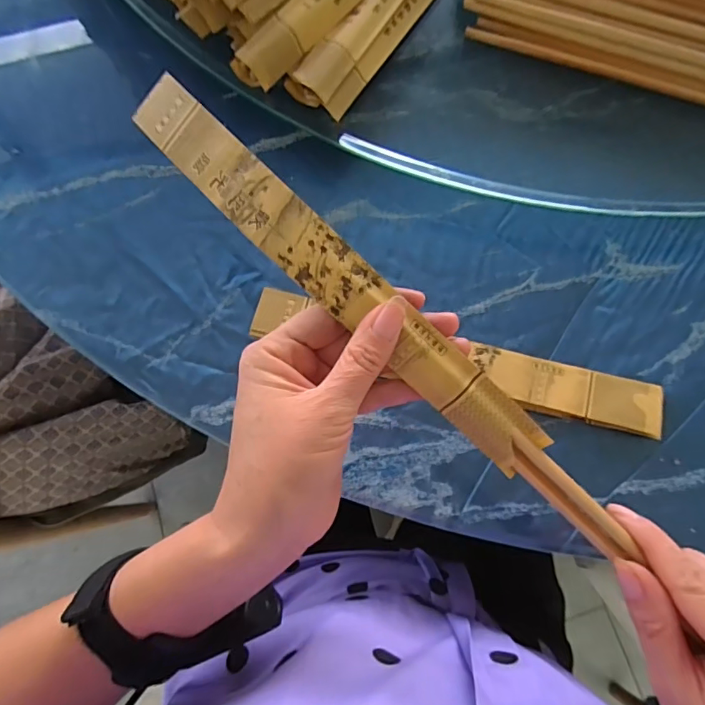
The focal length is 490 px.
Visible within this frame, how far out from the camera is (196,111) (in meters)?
0.242

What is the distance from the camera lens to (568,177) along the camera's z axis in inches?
14.28

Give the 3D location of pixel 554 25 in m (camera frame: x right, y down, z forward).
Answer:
(0.147, -0.237, 0.355)

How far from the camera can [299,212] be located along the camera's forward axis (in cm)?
22.8

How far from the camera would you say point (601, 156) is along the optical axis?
14.50 inches

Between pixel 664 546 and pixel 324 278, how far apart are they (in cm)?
19.4

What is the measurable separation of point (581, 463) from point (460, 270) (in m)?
0.149

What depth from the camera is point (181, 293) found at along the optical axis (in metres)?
0.331

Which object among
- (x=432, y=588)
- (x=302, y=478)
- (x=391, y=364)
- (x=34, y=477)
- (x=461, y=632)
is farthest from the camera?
(x=34, y=477)

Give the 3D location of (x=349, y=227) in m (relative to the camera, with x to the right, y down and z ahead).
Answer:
(-0.002, -0.089, 0.350)

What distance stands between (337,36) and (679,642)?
0.381m

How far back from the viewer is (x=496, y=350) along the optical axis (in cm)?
31.9

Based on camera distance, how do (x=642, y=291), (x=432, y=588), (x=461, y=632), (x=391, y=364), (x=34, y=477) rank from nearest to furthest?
(x=391, y=364)
(x=461, y=632)
(x=642, y=291)
(x=432, y=588)
(x=34, y=477)

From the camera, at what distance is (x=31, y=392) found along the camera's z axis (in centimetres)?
51.9

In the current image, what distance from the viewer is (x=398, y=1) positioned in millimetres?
338

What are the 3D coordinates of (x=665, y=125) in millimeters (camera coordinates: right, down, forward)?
(240, -174, 376)

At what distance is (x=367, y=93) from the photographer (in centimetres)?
35.0

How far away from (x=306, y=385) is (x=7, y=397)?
17.19 inches

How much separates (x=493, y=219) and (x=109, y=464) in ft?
1.672

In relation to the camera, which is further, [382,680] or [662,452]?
[662,452]

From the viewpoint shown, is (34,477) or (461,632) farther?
(34,477)

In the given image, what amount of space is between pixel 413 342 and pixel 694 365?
0.757 feet

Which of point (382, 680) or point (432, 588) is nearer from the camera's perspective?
point (382, 680)
